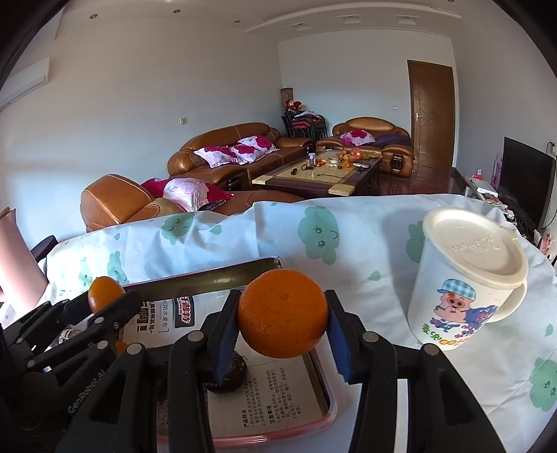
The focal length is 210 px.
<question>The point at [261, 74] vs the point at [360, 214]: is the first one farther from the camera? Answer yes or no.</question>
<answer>Yes.</answer>
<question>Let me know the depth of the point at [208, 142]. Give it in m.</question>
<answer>The picture puts the point at [208, 142] at a depth of 2.44 meters.</answer>
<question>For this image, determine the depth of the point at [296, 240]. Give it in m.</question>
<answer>The camera is separated from the point at [296, 240] by 0.23 meters.</answer>
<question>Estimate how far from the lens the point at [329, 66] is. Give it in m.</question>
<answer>The picture puts the point at [329, 66] at a depth of 3.06 meters.</answer>
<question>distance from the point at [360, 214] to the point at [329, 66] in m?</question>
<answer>The distance from the point at [360, 214] to the point at [329, 66] is 4.46 meters.</answer>
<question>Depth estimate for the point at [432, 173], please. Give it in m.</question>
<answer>Relative to the camera, the point at [432, 173] sits at a depth of 2.98 meters.</answer>
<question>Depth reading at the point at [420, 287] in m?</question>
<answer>In this image, the depth of the point at [420, 287] is roughly 0.14 meters.</answer>
